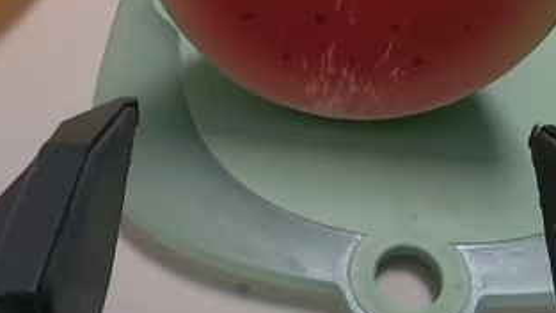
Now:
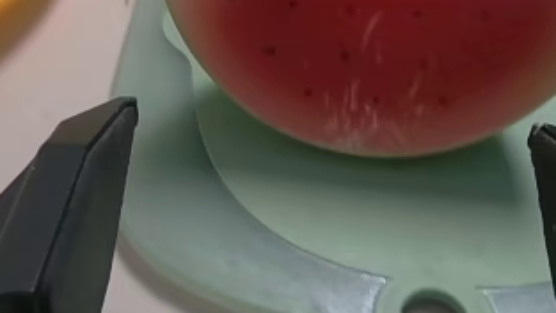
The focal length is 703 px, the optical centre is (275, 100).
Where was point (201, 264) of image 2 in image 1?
[184, 223]
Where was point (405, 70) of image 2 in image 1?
[379, 32]
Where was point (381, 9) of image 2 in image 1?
out of view
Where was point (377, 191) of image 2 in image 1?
[357, 153]
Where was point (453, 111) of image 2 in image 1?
[428, 72]
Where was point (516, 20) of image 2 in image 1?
out of view
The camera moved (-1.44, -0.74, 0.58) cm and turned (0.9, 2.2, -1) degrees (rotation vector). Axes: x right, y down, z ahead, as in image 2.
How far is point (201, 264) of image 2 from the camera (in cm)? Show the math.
Same point in image 1: (184, 223)
Lens distortion: small
With the camera's turn undone = (184, 223) rotated by (-0.9, -2.2, 1) degrees = (154, 233)
Disparity in x = 154 − 201 = -47 px
Pixels from centre = 154 − 275 = -121 px
Depth = (focal length × move right − pixels from centre × move ahead) ÷ disparity = (703 × (-1.44) − (-121) × 0.58) ÷ (-47) = (-1012.32 − (-70.18)) ÷ (-47) = -942.14 ÷ (-47) = 20.0 cm
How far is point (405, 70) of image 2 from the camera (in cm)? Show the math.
Same point in image 1: (379, 32)
Lens distortion: small
With the camera's turn undone = (379, 32) rotated by (-0.9, -2.2, 1) degrees = (353, 45)
Disparity in x = 353 − 405 = -52 px
Pixels from centre = 353 − 275 = 78 px
Depth = (focal length × move right − pixels from centre × move ahead) ÷ disparity = (703 × (-1.44) − 78 × 0.58) ÷ (-52) = (-1012.32 − 45.24) ÷ (-52) = -1057.56 ÷ (-52) = 20.3 cm
